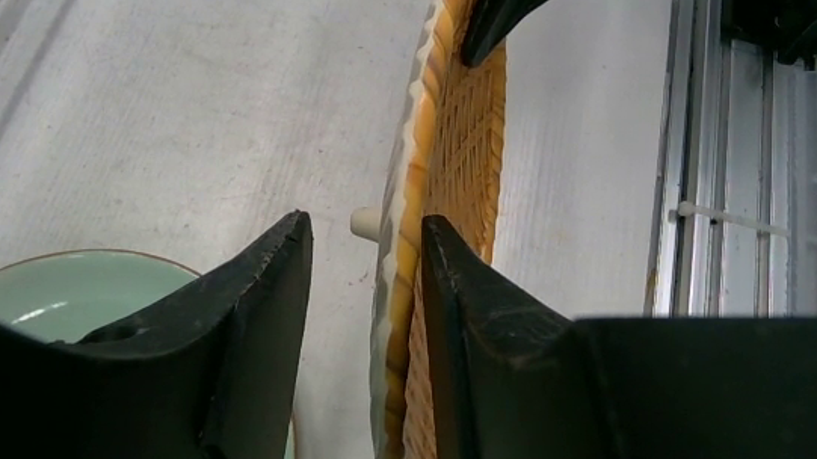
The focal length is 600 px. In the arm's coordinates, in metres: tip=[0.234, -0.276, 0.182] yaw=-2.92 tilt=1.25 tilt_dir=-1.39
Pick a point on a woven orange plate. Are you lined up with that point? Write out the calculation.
Woven orange plate: pixel (446, 162)
Where the gripper would land, going straight down: (364, 227)
Gap right in the picture: about 0.031 m
Gap up in the picture: about 0.035 m
Picture right, in the arm's axes = (cos(yaw), sin(yaw)) = (cos(-2.92), sin(-2.92)) = (-0.976, -0.220)
Picture up, in the arm's axes = (-sin(yaw), cos(yaw)) = (0.220, -0.976)
Move = gap right * picture right + gap up * picture up = 0.031 * (-0.976, -0.220) + 0.035 * (0.220, -0.976) = (-0.023, -0.041) m
Goal = tip + move = (0.234, -0.276) + (-0.023, -0.041) = (0.211, -0.317) m
Distance to move = sqrt((-0.023)^2 + (-0.041)^2) = 0.047 m
Lined up (within 0.02 m)? 0.047 >= 0.02, so no
